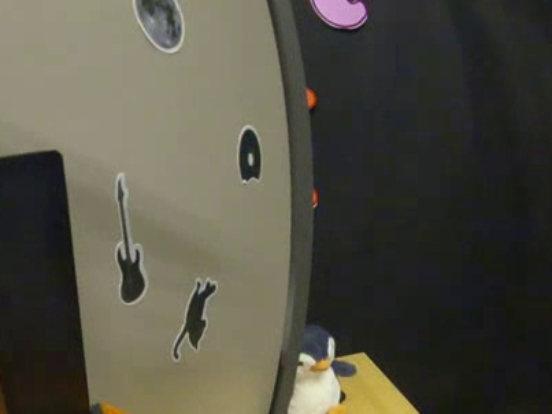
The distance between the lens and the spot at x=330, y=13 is 0.90 meters.
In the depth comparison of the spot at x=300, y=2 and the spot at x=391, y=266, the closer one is the spot at x=300, y=2.
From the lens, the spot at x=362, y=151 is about 0.96 meters away.
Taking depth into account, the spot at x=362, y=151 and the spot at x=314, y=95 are 0.16 meters apart.
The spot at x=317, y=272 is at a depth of 0.99 meters.
